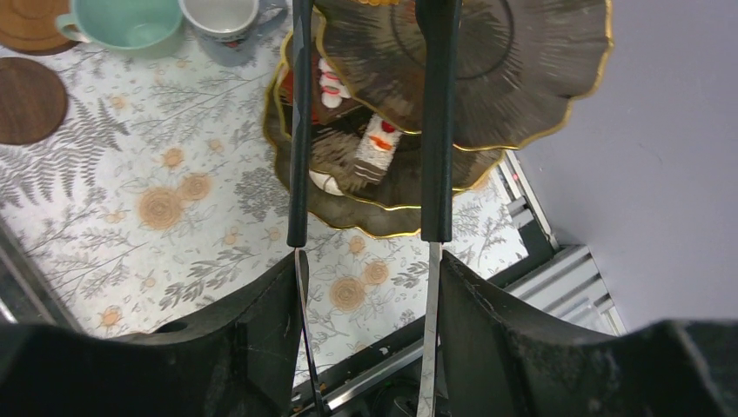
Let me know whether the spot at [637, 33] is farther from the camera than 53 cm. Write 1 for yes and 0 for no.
0
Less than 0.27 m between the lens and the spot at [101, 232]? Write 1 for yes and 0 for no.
0
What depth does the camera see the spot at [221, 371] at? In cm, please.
6.6
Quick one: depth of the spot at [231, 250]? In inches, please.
16.0
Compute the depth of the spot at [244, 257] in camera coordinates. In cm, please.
40.7
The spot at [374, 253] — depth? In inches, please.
17.2
